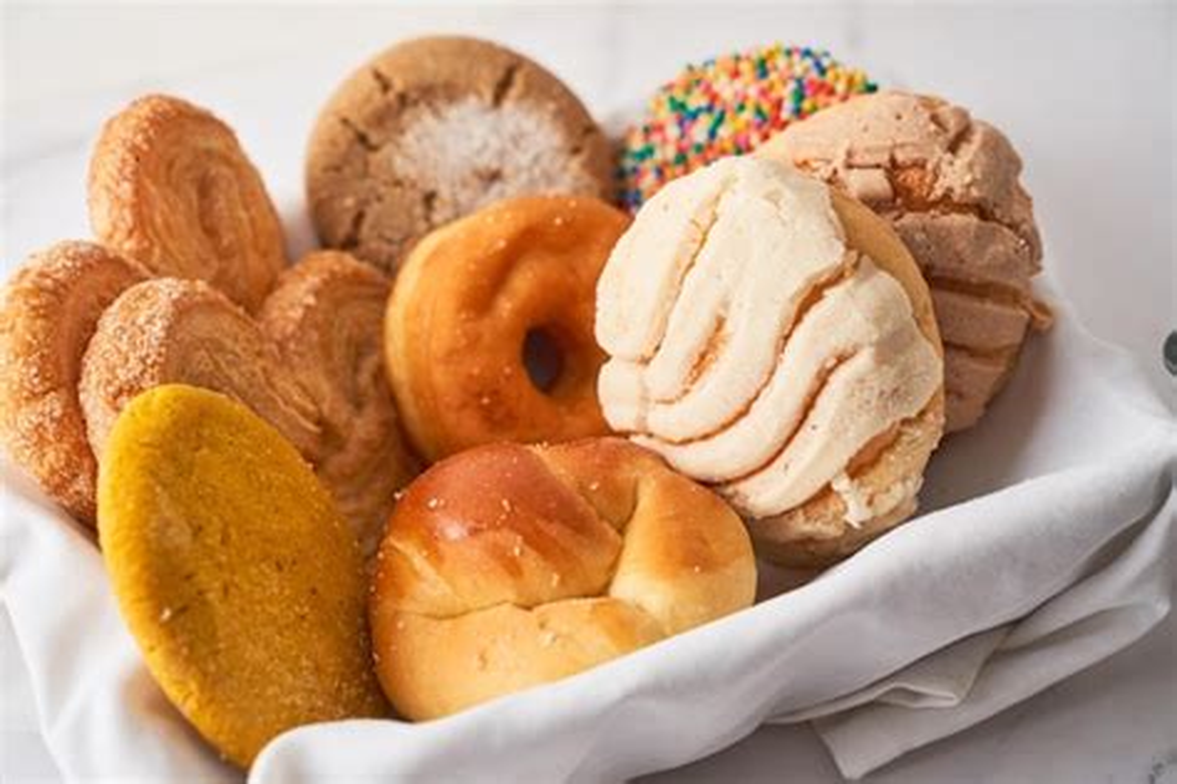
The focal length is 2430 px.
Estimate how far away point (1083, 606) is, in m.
0.628
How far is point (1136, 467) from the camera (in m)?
0.614
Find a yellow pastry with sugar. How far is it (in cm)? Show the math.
Location: (775, 353)
Edges: (676, 184), (880, 532)
Size in pixels = √((880 − 676)² + (532 − 184)²) = 403 px
Actual size ≈ 10.4 cm
Depth = focal length × actual size / size in pixels = 2430 × 10.4 / 403 = 62.7 cm
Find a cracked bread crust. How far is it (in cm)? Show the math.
Location: (939, 222)
Edges: (867, 98), (1016, 360)
Size in pixels = √((1016 − 867)² + (360 − 98)²) = 301 px
Actual size ≈ 8.4 cm
Depth = focal length × actual size / size in pixels = 2430 × 8.4 / 301 = 67.8 cm
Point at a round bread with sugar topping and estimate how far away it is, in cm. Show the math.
Location: (545, 569)
Edges: (371, 619), (738, 519)
Size in pixels = √((738 − 371)² + (619 − 519)²) = 380 px
Actual size ≈ 9.5 cm
Depth = focal length × actual size / size in pixels = 2430 × 9.5 / 380 = 60.8 cm
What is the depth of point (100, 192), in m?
0.693
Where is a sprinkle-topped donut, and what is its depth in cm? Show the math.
Location: (728, 110)
Edges: (622, 162), (860, 70)
Size in pixels = √((860 − 622)² + (162 − 70)²) = 255 px
Actual size ≈ 8.1 cm
Depth = focal length × actual size / size in pixels = 2430 × 8.1 / 255 = 77.2 cm
